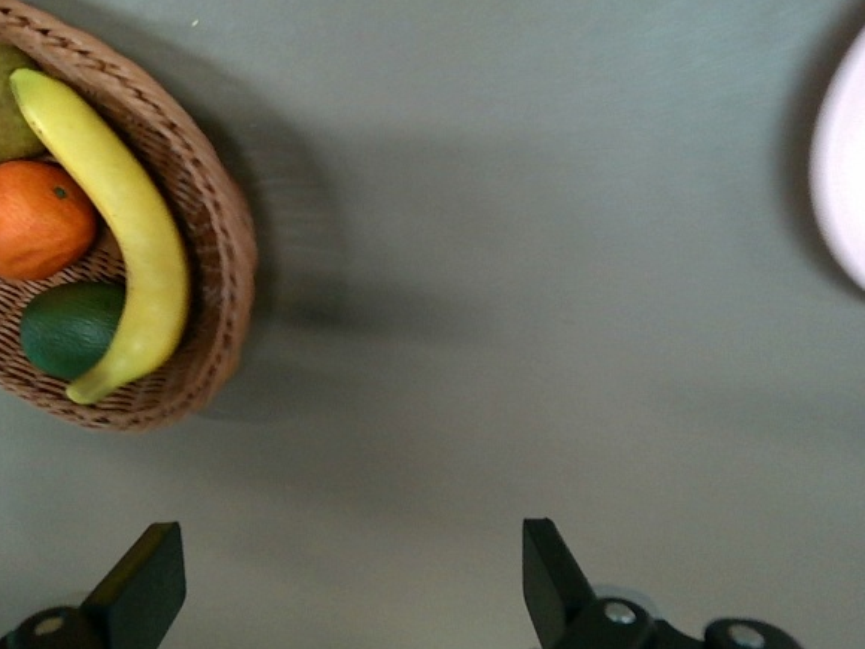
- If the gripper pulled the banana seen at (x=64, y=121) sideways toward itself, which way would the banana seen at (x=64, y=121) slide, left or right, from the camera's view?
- right
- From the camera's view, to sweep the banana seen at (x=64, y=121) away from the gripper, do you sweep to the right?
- no
